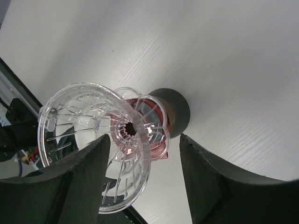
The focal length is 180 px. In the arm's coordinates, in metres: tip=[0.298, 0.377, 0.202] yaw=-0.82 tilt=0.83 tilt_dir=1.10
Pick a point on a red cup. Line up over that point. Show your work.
Red cup: pixel (156, 126)
Where the gripper would land: (162, 127)
Gap right in the image ≈ -0.006 m
Gap up in the image ≈ 0.001 m
Image right, in the arm's axes = (cos(yaw), sin(yaw)) = (cos(-0.82), sin(-0.82)) = (0.682, -0.731)
Image up, in the arm's axes = (-sin(yaw), cos(yaw)) = (0.731, 0.682)
Move = gap right * image right + gap up * image up = -0.006 * (0.682, -0.731) + 0.001 * (0.731, 0.682) = (-0.003, 0.005) m
New position = tip + move = (0.298, 0.377) + (-0.003, 0.005) = (0.295, 0.382) m
Distance to move = sqrt((-0.003)^2 + 0.005^2) = 0.006 m
Lined up before the move (within 0.02 m)? 0.006 < 0.02, so yes
